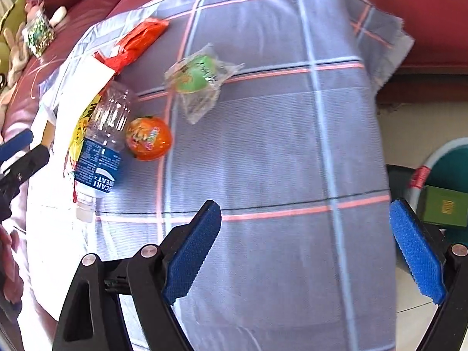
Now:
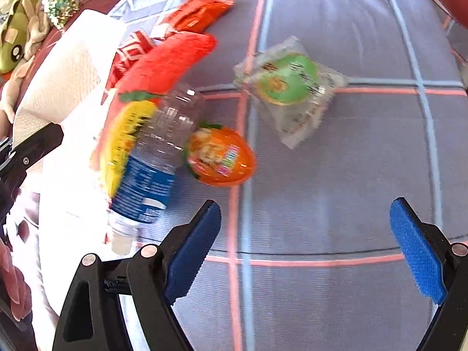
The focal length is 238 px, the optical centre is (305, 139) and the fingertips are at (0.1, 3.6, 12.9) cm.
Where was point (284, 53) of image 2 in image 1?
[197, 56]
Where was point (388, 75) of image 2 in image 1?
[282, 61]
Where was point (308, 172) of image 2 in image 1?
[210, 143]
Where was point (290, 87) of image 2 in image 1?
[193, 79]
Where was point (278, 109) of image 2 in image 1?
[186, 98]
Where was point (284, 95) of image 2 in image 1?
[189, 86]
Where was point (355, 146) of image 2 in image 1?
[249, 119]
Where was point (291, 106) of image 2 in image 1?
[195, 94]
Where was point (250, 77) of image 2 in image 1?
[174, 79]
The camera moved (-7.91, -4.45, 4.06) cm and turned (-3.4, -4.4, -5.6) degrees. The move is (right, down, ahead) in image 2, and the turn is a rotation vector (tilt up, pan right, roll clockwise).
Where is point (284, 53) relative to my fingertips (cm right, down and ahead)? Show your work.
Match in image 1: (197, 56)
Lens distortion: too large to triangulate
Depth ≈ 21.4 cm
Right of the camera ≈ -1.9 cm
Down from the camera ≈ -8.2 cm
From the fingertips = (right, down, depth) - fingertips = (-1.9, -8.2, 21.4) - (0.1, 3.6, 12.9) = (-2.0, -11.8, 8.5) cm
Between the fingers? no
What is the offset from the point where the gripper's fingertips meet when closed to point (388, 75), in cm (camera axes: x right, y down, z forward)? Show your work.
Match in image 1: (282, 61)
Lens distortion: too large to triangulate
Depth ≈ 22.1 cm
Right of the camera ≈ 8.3 cm
Down from the camera ≈ -6.4 cm
From the fingertips = (right, down, depth) - fingertips = (8.3, -6.4, 22.1) - (0.1, 3.6, 12.9) = (8.2, -10.0, 9.2) cm
Between the fingers? no
